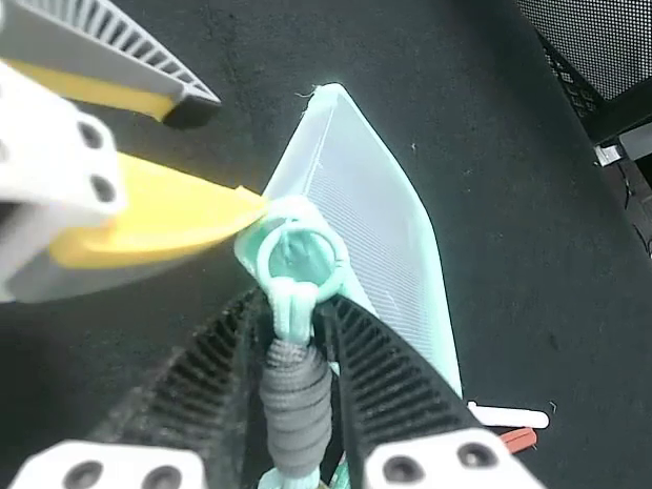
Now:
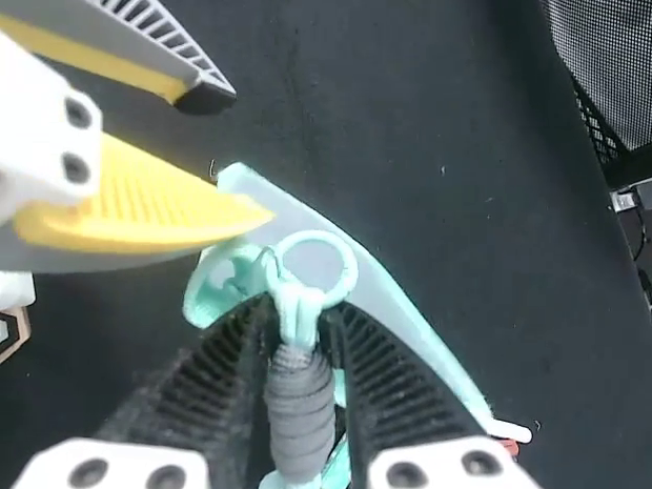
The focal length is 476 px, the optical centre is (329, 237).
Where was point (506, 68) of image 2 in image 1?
[467, 31]
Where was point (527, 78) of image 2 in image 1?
[491, 38]
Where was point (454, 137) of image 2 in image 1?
[421, 110]
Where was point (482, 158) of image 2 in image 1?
[454, 128]
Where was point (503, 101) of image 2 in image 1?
[468, 65]
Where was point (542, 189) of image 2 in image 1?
[522, 154]
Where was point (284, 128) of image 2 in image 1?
[232, 123]
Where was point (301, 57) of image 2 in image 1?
[241, 43]
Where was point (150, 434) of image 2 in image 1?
on the gripper
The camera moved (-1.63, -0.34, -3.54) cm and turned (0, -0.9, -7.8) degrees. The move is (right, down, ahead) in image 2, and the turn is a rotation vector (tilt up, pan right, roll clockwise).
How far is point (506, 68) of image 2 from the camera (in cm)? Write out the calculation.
Same point in image 1: (467, 31)
Lens distortion: small
With the camera's turn undone = (467, 31) rotated by (0, 0.9, 7.8) degrees = (502, 51)
Shift in y = 51 - 68 = -17 px
Pixels from centre = 51 - 237 = -186 px
Depth = (focal length * move down - pixels from centre * move ahead) / shift = (476 * (-0.34) - (-186) * (-3.54)) / (-17) = (-161.84 - 658.44) / (-17) = -820.28 / (-17) = 48.3 cm
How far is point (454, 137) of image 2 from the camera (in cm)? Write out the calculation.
Same point in image 1: (421, 110)
Lens distortion: small
With the camera's turn undone = (421, 110) rotated by (0, 0.9, 7.8) degrees = (445, 124)
Shift in y = 124 - 137 = -13 px
Pixels from centre = 124 - 237 = -113 px
Depth = (focal length * move down - pixels from centre * move ahead) / shift = (476 * (-0.34) - (-113) * (-3.54)) / (-13) = (-161.84 - 400.02) / (-13) = -561.86 / (-13) = 43.2 cm
